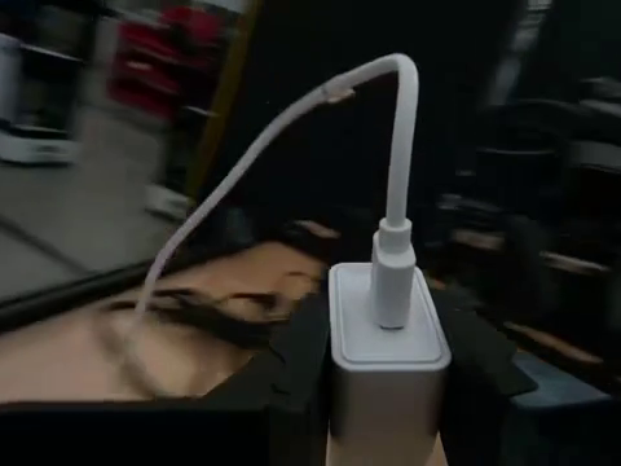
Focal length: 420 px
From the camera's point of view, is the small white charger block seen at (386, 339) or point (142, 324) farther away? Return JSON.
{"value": "point (142, 324)"}
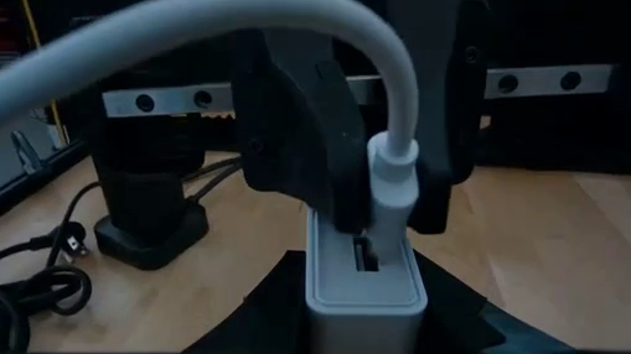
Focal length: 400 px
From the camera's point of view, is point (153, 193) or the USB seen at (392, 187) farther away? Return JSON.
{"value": "point (153, 193)"}
